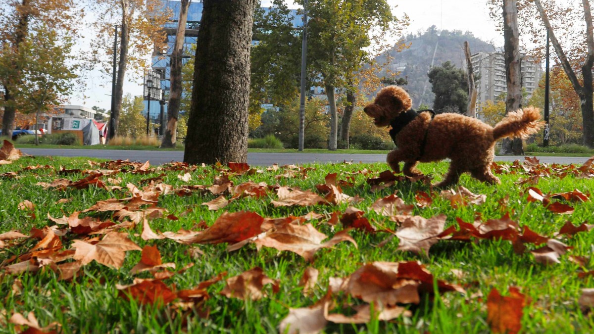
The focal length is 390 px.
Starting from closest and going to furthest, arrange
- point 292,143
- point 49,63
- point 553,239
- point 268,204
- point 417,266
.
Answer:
point 417,266 < point 553,239 < point 268,204 < point 49,63 < point 292,143

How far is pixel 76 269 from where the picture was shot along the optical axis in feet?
5.09

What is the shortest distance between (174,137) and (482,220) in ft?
65.6

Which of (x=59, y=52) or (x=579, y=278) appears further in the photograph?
(x=59, y=52)

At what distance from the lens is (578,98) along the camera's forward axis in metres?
38.2

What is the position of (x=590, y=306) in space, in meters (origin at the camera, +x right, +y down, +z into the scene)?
(0.83, 0.39, 1.11)

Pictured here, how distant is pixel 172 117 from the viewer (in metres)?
19.8

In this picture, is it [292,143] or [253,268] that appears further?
[292,143]

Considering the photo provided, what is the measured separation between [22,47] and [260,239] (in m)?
30.3

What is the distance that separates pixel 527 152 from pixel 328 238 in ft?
78.1

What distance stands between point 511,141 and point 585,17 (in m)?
11.0

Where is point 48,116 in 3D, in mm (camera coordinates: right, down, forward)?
(-30035, -6097, 47250)

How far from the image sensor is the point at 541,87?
51969mm

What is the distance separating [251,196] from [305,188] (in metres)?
0.61

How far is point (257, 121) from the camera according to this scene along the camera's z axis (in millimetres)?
36875

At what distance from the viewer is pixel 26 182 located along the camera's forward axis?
394 centimetres

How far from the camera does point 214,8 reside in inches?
209

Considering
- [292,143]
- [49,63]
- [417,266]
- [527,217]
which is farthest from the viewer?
[292,143]

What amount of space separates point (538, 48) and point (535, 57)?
2.64 feet

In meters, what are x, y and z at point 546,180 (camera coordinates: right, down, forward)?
(2.50, 0.14, 3.92)

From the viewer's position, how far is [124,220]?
2.34 m

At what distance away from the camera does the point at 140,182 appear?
385 cm
